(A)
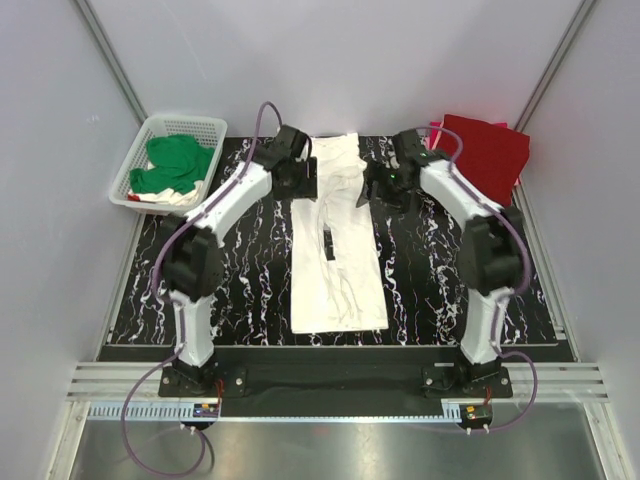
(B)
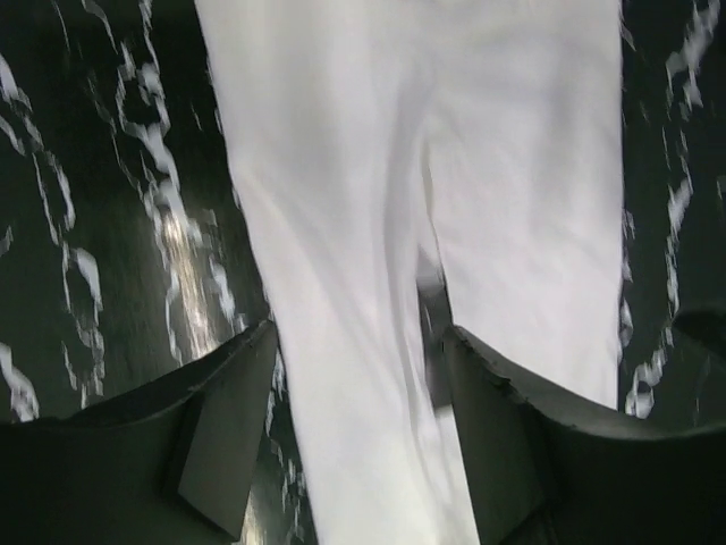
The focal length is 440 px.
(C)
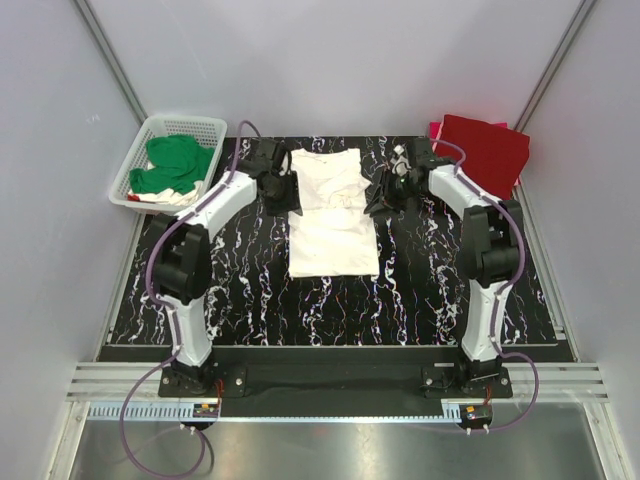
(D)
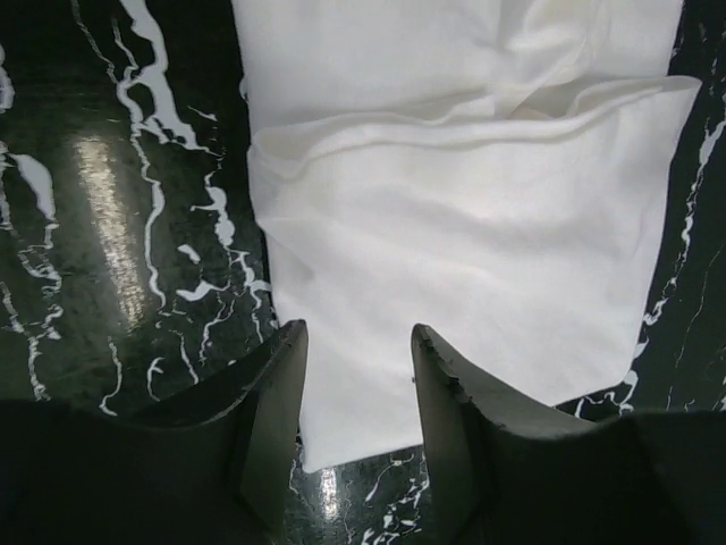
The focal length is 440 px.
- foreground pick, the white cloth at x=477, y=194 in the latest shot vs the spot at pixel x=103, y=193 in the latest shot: The spot at pixel x=103, y=193 in the latest shot
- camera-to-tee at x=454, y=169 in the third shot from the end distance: 256 mm
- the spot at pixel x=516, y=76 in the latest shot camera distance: 197 mm
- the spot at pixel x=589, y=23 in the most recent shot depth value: 210 mm
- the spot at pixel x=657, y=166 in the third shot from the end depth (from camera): 279 mm
